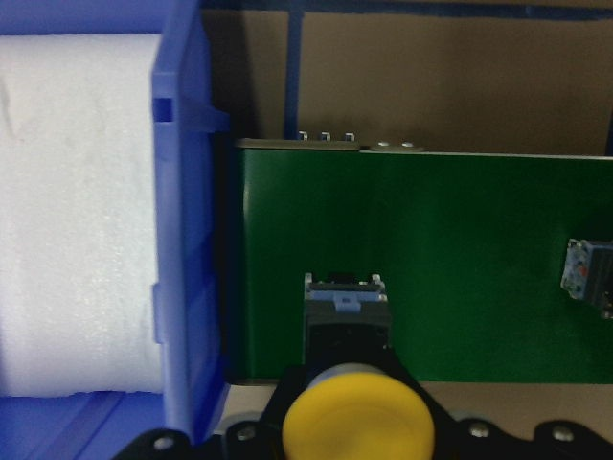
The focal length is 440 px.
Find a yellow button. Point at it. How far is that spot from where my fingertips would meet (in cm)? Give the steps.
Where the fingertips would meet: at (343, 391), depth ≈ 16.0 cm
Yellow button: at (360, 416), depth ≈ 11.2 cm
Forward = object depth − fingertip depth = 11.2 − 16.0 = -4.8 cm
Right of the fingertips ≈ 0.1 cm
Down from the fingertips ≈ -1.1 cm
Total distance = √(forward² + right² + down²) = √((-4.8)² + 0.1² + (-1.1)²) = 4.9 cm
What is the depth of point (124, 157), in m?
0.299
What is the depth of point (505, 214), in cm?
27.4
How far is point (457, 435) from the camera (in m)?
0.117
